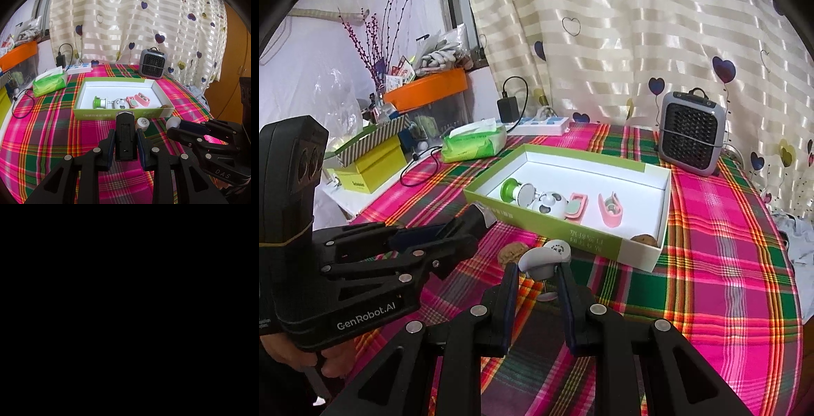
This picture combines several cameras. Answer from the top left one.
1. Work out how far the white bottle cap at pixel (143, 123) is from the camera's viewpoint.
About 19.7cm from the camera.
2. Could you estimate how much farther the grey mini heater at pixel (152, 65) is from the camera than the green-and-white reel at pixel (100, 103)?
The grey mini heater at pixel (152, 65) sits 16.3cm further back.
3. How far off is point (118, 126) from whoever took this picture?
The depth is 11.6cm.
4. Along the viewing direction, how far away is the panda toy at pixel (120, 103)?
22.7cm.
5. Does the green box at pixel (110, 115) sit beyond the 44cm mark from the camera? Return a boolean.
False
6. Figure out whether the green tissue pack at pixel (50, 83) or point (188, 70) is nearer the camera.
Should be the green tissue pack at pixel (50, 83).
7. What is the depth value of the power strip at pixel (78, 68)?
37.5cm or so.
